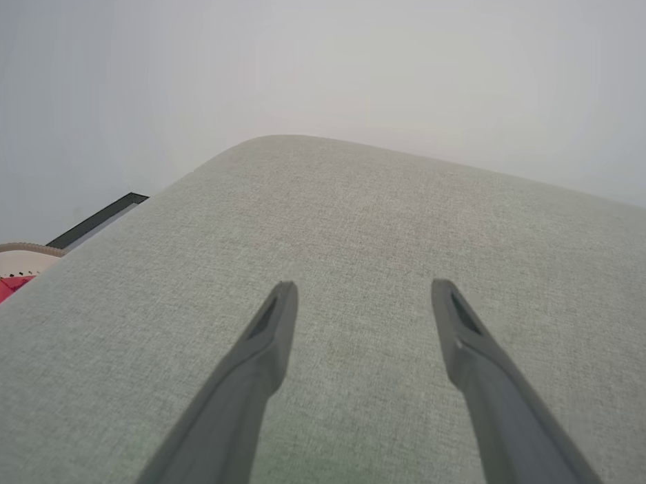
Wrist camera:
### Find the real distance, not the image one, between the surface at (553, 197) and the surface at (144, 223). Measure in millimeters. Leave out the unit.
372

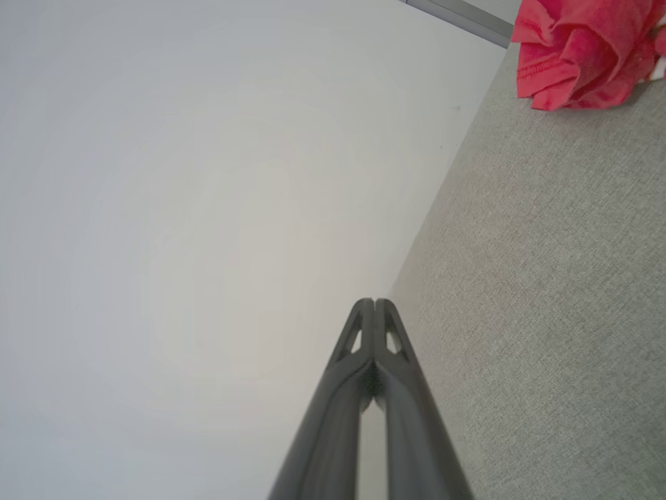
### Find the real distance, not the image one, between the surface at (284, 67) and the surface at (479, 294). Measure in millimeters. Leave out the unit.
438

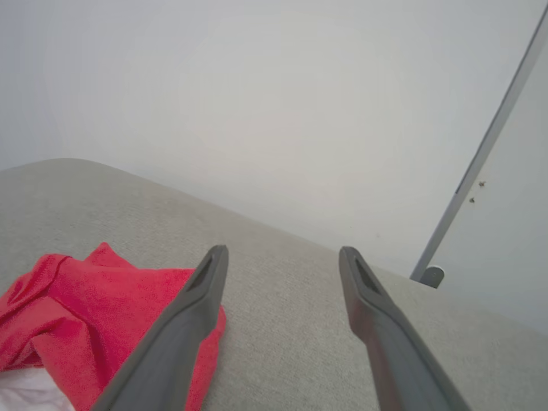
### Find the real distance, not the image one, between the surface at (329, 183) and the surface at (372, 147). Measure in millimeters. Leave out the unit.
120

